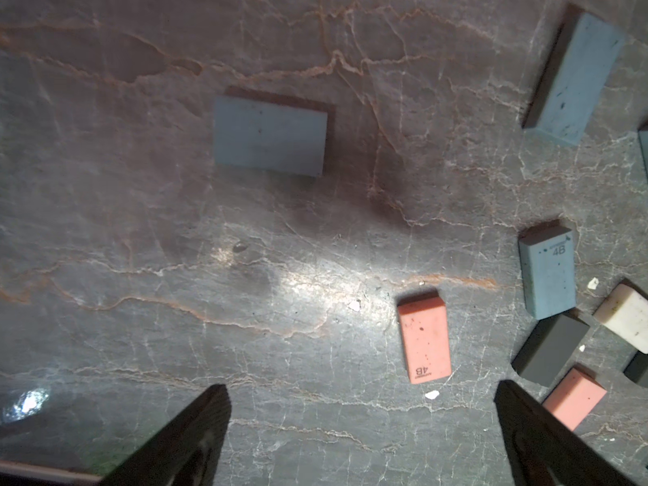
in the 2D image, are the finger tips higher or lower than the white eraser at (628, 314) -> In the 2D image, the finger tips appear lower than the white eraser at (628, 314).
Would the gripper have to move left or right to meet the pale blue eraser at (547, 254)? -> Confirmed: right.
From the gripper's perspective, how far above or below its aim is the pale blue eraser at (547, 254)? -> Move 18 millimeters up.
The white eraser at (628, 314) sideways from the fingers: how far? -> Around 158 millimeters to the right.
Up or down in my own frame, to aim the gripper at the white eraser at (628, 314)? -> You'd move down.
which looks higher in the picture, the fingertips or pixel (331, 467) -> The fingertips are higher in the picture.
